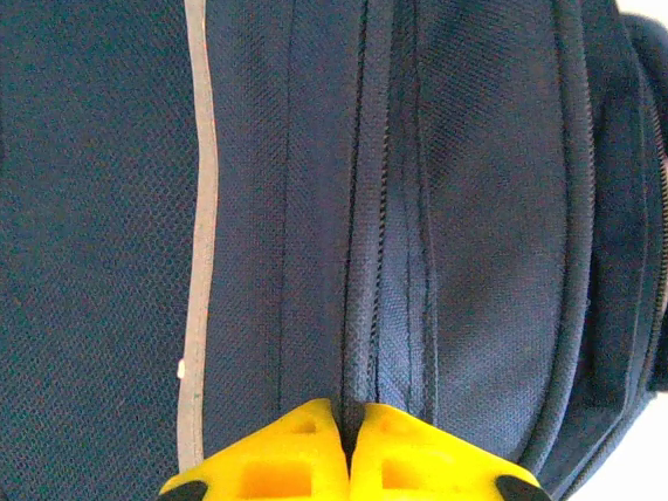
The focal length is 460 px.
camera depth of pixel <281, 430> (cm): 7.9
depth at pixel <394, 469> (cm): 7.1
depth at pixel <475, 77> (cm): 11.8
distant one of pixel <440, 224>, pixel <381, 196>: pixel <440, 224>
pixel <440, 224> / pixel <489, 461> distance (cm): 6.6
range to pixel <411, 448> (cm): 7.2
